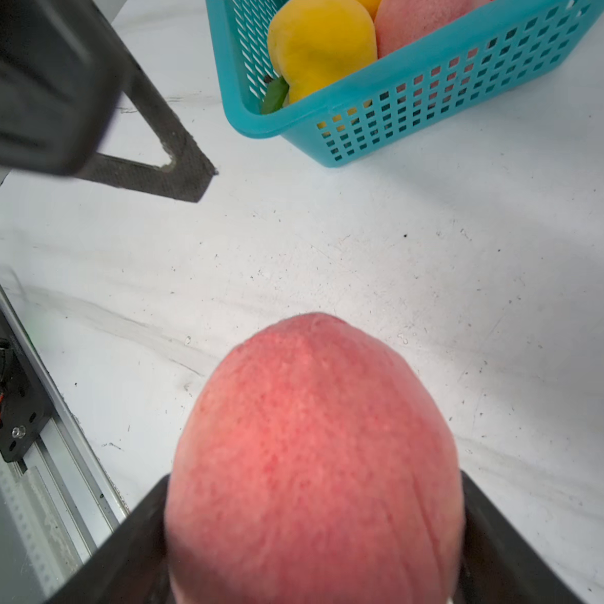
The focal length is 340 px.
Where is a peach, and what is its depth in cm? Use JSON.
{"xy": [316, 508], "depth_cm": 5.7}
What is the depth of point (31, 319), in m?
0.40
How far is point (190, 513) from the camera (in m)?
0.07
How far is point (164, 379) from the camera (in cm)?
31.4
